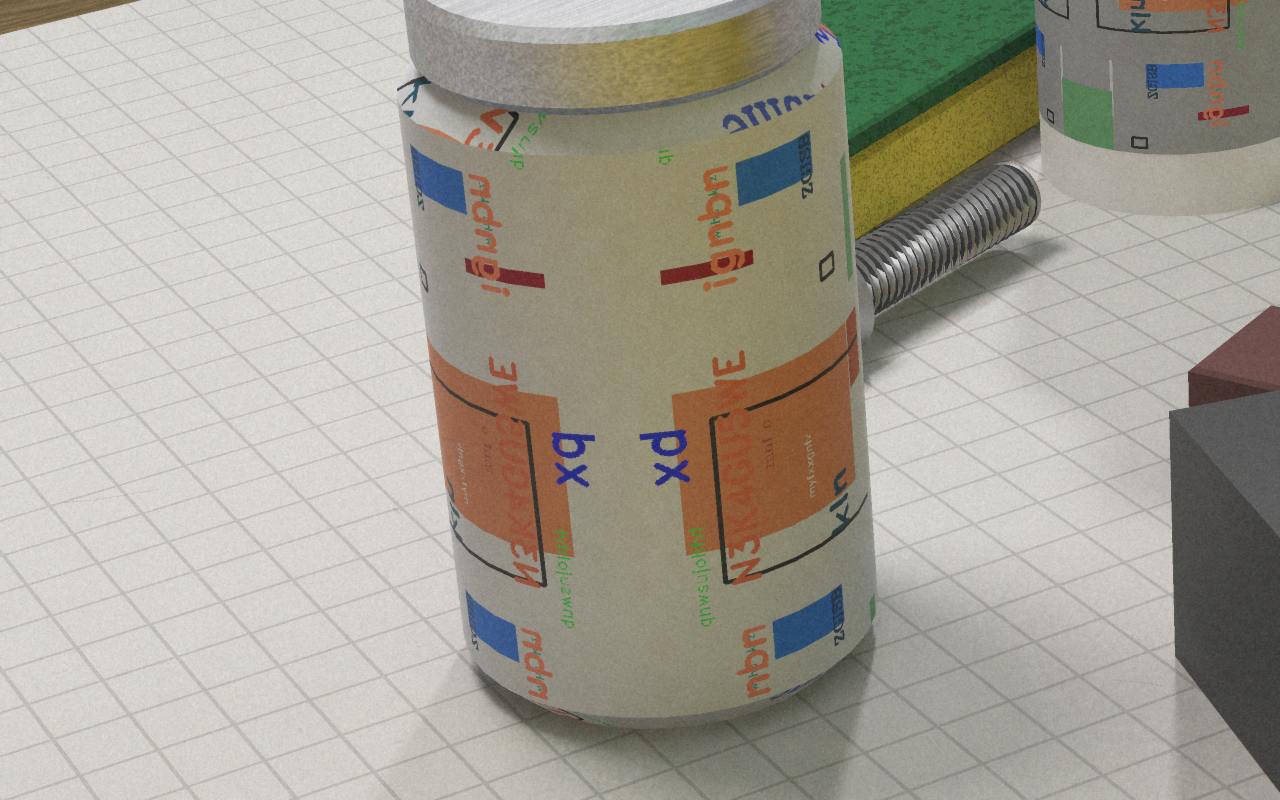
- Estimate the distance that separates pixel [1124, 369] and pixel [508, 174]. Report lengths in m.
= 0.202
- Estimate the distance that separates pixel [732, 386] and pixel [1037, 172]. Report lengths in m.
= 0.256
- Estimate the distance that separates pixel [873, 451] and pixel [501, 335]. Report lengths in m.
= 0.140
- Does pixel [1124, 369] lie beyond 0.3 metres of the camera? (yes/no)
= Yes.
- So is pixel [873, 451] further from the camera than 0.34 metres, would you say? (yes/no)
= Yes.
